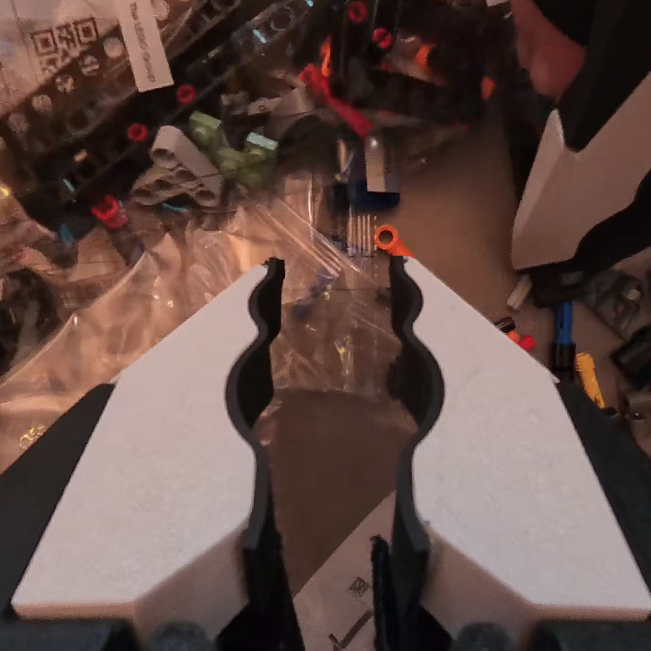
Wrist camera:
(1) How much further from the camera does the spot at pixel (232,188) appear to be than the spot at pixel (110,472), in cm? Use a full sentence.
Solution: The depth of the spot at pixel (232,188) minus the depth of the spot at pixel (110,472) comes out to 9.0 cm.
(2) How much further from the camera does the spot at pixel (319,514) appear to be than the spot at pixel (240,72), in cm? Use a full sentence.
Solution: The depth of the spot at pixel (319,514) minus the depth of the spot at pixel (240,72) comes out to 5.2 cm.
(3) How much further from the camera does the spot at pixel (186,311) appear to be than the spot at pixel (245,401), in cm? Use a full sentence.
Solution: The depth of the spot at pixel (186,311) minus the depth of the spot at pixel (245,401) comes out to 8.0 cm.
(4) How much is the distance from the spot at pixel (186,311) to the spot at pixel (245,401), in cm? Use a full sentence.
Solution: The distance separating the spot at pixel (186,311) and the spot at pixel (245,401) is roughly 8.7 cm.
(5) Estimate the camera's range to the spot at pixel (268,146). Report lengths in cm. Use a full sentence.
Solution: The camera sees the spot at pixel (268,146) at a depth of 15.1 cm.
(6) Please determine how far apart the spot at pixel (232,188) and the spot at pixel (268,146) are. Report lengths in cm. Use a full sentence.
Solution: The distance of the spot at pixel (232,188) from the spot at pixel (268,146) is about 2.2 cm.
